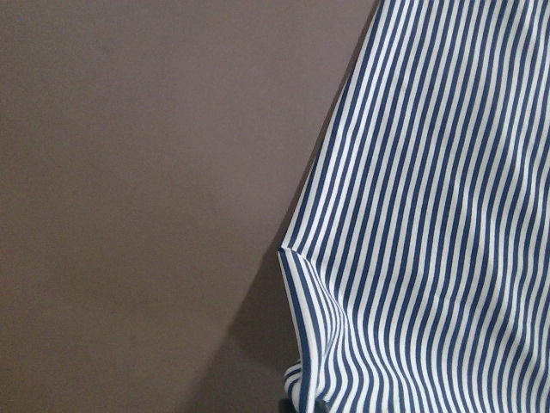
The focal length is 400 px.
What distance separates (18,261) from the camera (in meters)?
0.211

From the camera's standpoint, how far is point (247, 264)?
0.721 ft

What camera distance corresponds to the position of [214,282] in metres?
0.218

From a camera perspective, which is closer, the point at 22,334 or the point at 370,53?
the point at 22,334

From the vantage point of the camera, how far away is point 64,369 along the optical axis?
8.18 inches

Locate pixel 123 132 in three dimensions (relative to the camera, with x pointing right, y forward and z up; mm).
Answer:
(-84, 221, 42)

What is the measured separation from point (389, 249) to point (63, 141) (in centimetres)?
19.0

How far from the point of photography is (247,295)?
0.218m

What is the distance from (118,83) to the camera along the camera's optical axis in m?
0.223

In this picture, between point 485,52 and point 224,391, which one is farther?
point 485,52

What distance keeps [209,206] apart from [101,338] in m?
0.089

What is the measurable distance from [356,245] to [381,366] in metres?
0.065

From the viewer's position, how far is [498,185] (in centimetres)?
23.4

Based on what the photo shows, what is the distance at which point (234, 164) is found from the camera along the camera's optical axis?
224 mm

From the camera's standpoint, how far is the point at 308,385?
0.151 metres

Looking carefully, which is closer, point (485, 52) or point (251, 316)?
point (251, 316)

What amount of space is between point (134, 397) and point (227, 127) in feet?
0.501

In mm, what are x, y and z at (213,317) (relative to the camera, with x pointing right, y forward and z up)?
(-33, 216, -58)

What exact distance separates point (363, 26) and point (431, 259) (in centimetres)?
14.2

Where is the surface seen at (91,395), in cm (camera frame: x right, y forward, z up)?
(-9.6, 20.8, -9.7)

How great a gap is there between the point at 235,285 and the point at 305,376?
76 mm
